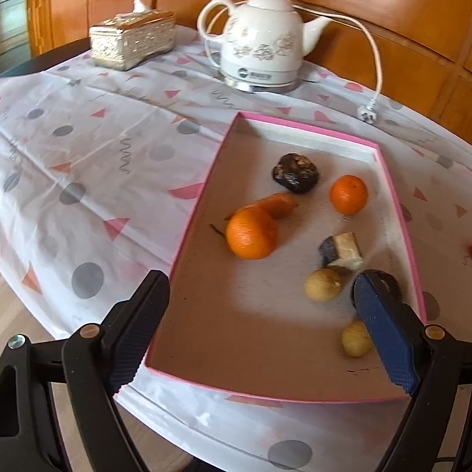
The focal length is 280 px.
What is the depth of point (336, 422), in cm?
14.0
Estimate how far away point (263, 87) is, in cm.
46.1
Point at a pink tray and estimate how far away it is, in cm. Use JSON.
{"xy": [239, 329], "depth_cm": 18.1}
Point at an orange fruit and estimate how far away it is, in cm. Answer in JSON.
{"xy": [348, 193], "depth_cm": 25.9}
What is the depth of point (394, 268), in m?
0.24
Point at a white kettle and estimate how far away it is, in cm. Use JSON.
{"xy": [264, 40], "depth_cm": 40.0}
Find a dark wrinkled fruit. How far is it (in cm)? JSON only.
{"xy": [295, 172], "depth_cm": 27.8}
